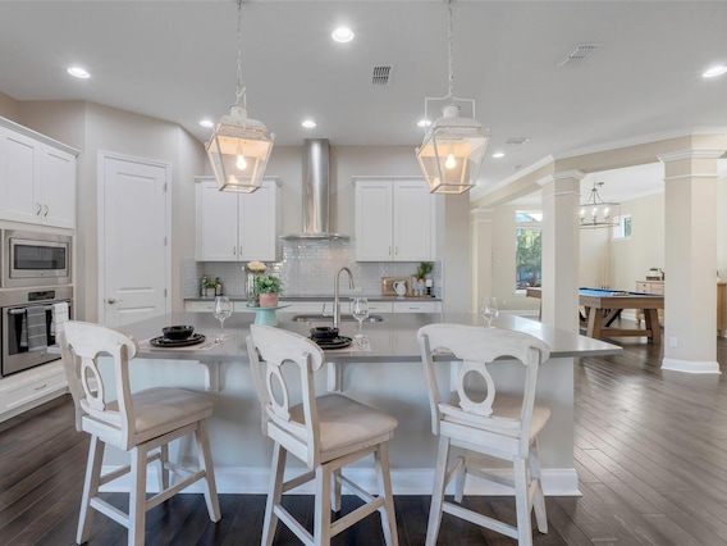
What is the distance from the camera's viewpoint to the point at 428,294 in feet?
16.8

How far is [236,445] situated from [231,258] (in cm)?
299

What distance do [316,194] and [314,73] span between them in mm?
1776

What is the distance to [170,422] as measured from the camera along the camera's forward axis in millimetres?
1655

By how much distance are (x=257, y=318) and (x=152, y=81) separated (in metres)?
2.49

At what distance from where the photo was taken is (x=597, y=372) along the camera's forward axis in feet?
15.5

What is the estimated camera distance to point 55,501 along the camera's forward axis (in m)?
2.01

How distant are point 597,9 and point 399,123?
214cm

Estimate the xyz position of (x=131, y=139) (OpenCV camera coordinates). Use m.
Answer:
(-2.41, -1.38, 3.98)

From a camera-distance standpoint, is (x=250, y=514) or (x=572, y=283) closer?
(x=250, y=514)

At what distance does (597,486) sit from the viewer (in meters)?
2.27

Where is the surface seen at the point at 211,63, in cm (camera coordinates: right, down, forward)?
(-119, -164, 304)

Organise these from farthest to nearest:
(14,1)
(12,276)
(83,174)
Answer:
1. (83,174)
2. (12,276)
3. (14,1)

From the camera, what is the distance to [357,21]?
258 centimetres

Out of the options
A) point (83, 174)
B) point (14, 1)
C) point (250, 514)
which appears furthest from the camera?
point (83, 174)

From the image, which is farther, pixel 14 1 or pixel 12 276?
pixel 12 276

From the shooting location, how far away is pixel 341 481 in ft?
5.96

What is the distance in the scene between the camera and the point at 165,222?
13.8ft

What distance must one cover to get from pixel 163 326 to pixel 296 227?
2.95 meters

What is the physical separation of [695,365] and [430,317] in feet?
12.5

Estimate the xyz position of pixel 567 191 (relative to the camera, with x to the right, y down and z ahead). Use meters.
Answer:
(2.74, -1.09, 5.41)

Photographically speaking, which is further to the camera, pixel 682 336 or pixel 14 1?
pixel 682 336

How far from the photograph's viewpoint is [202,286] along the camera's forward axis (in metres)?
4.92
